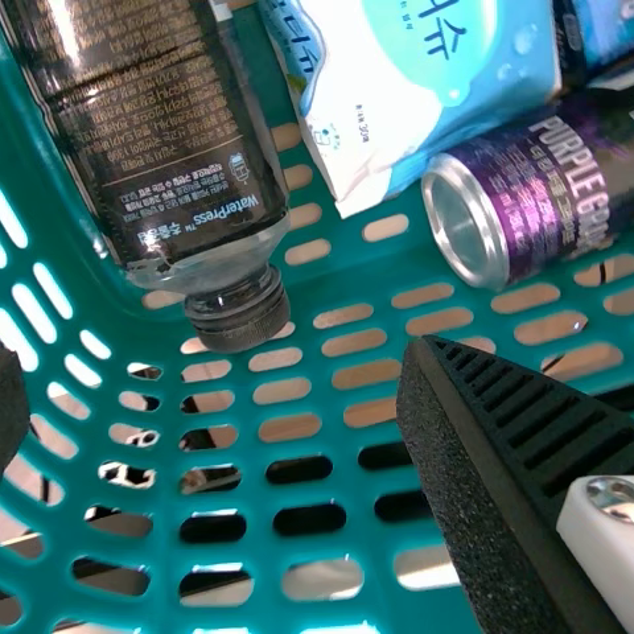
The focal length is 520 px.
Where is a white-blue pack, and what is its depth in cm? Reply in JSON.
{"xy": [445, 81], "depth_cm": 16.8}
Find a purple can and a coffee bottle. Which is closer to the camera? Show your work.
Purple can: pixel (554, 185), depth ≈ 16.9 cm
Coffee bottle: pixel (155, 145), depth ≈ 14.8 cm
Compare the depths: 14.8 < 16.9
Closer: coffee bottle
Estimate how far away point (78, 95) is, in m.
0.144
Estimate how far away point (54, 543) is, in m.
0.151
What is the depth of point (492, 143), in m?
0.178
